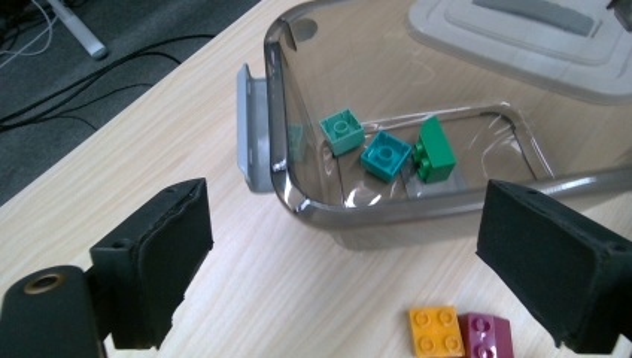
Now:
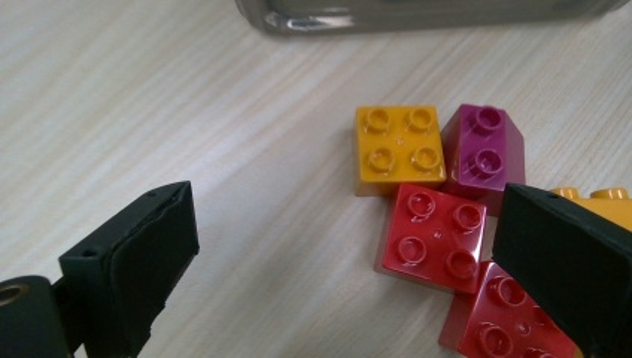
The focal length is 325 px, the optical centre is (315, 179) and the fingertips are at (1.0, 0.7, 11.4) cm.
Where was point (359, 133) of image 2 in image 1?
[413, 326]
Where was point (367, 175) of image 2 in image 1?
[420, 353]
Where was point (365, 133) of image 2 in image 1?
[416, 326]
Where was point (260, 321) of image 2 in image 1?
out of view
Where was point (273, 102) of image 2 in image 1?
[356, 294]
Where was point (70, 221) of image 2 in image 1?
out of view
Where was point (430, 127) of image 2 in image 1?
[452, 323]
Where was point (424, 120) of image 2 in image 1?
[448, 318]
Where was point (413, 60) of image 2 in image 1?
[438, 258]
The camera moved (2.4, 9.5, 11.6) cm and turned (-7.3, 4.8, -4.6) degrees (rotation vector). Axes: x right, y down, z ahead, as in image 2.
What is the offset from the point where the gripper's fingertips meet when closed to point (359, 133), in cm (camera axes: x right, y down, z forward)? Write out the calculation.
Same point in image 1: (413, 326)
Lens distortion: small
Corrected for the turn = (413, 326) rotated by (7.3, -4.8, 4.6) degrees = (370, 282)
Parallax in y = 282 - 133 = 149 px
Pixels from centre = 282 - 179 = 103 px
Depth = (focal length * move down - pixels from centre * move ahead) / parallax = (325 * 9.5 - 103 * 11.6) / 149 = (3087.5 - 1194.8) / 149 = 1892.7 / 149 = 12.7 cm
Right of the camera = (x - centre x) * depth / focal length = (359 - 315) * 12.7 / 325 = 1.7 cm
Down from the camera = (y - centre y) * depth / focal length = (133 - 179) * 12.7 / 325 = -1.8 cm
From the fingertips = (right, down, depth) - fingertips = (1.7, -1.8, 12.7) - (1.0, 0.7, 11.4) = (0.7, -2.5, 1.3) cm
Would closing now pinch that exact spot? no
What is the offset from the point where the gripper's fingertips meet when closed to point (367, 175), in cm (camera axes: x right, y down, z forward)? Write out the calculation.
Same point in image 1: (420, 353)
Lens distortion: small
Corrected for the turn = (420, 353) rotated by (7.3, -4.8, 4.6) degrees = (374, 306)
Parallax in y = 306 - 175 = 131 px
Pixels from centre = 306 - 179 = 127 px
Depth = (focal length * move down - pixels from centre * move ahead) / parallax = (325 * 9.5 - 127 * 11.6) / 131 = (3087.5 - 1473.2) / 131 = 1614.3 / 131 = 12.3 cm
Right of the camera = (x - centre x) * depth / focal length = (367 - 315) * 12.3 / 325 = 2.0 cm
Down from the camera = (y - centre y) * depth / focal length = (175 - 179) * 12.3 / 325 = -0.2 cm
From the fingertips = (right, down, depth) - fingertips = (2.0, -0.2, 12.3) - (1.0, 0.7, 11.4) = (1.0, -0.9, 0.9) cm
Would closing now pinch that exact spot? maybe
